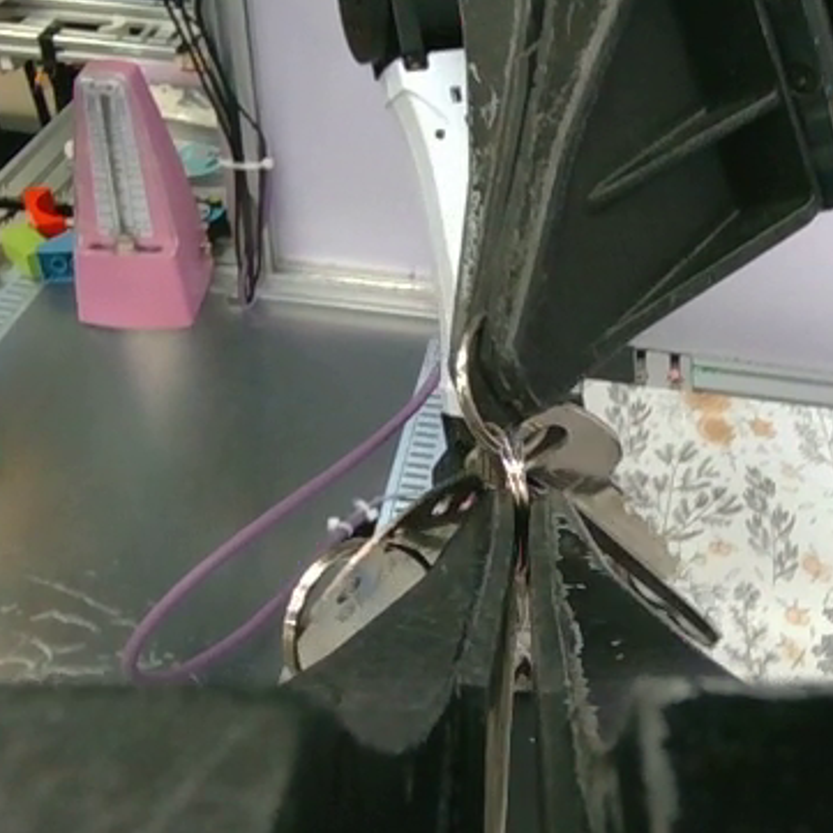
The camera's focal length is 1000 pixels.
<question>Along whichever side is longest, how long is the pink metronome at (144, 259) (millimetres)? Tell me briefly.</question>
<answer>About 202 mm, I think.</answer>
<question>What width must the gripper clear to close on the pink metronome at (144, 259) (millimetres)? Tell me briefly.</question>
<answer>Just about 87 mm.</answer>
